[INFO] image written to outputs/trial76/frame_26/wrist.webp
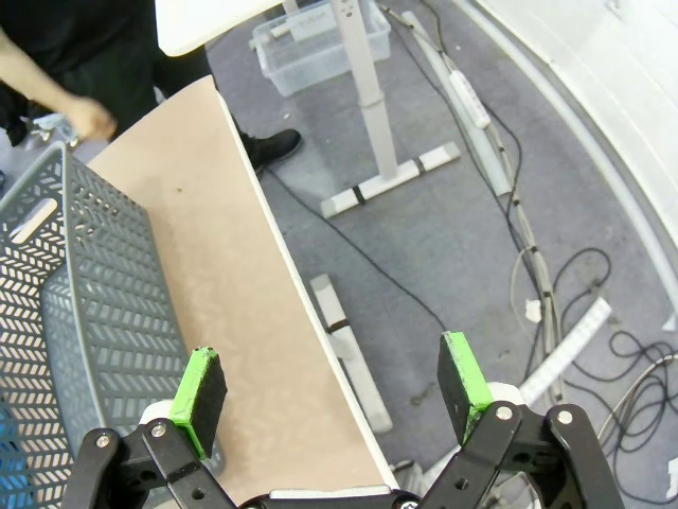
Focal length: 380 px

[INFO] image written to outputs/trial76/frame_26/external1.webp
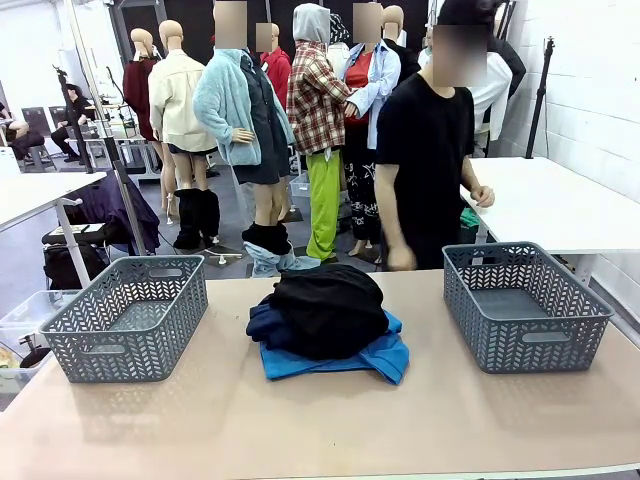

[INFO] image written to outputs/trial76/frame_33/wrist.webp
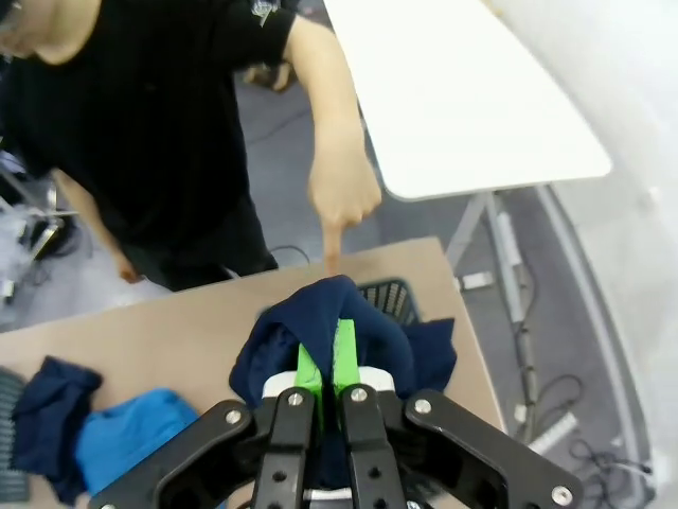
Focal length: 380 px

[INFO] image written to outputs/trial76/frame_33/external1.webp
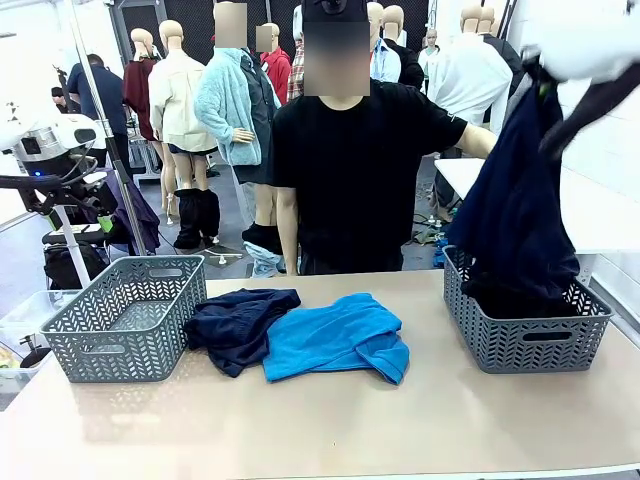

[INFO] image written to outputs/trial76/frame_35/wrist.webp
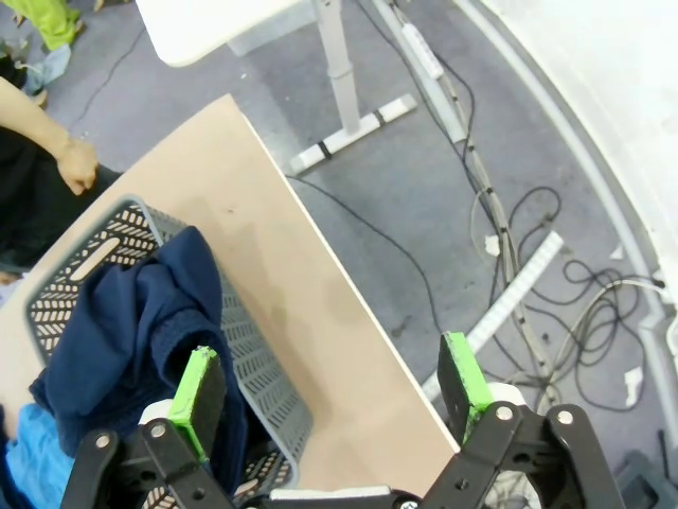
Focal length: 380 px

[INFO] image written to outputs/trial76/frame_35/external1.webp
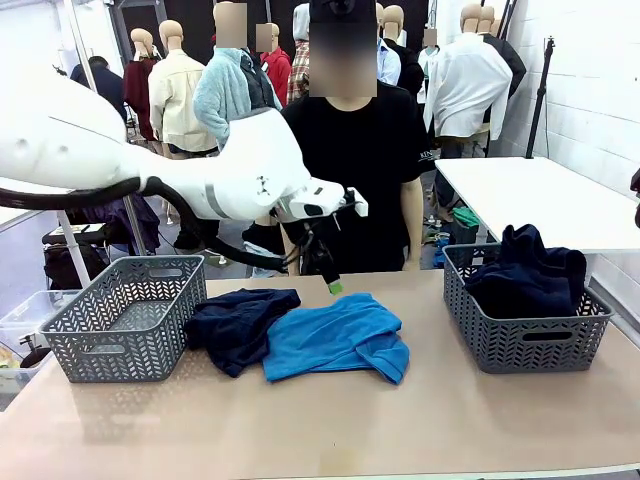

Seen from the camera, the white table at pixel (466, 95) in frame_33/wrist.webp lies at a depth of 88.3 centimeters.
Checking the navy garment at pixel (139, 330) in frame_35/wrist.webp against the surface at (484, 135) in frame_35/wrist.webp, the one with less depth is the navy garment at pixel (139, 330) in frame_35/wrist.webp.
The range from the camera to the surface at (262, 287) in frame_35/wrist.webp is 42.6 centimeters.
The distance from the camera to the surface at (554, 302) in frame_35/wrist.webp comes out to 120.1 centimeters.
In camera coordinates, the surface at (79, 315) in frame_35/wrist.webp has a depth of 26.0 centimeters.
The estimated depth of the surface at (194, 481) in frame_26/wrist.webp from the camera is 7.2 centimeters.
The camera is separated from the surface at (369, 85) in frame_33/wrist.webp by 91.5 centimeters.
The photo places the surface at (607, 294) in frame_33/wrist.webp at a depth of 142.4 centimeters.
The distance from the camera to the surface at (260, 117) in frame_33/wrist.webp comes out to 212.0 centimeters.
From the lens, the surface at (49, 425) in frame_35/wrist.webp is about 41.6 centimeters away.
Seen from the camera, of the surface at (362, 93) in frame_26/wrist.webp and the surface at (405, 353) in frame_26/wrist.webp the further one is the surface at (405, 353) in frame_26/wrist.webp.
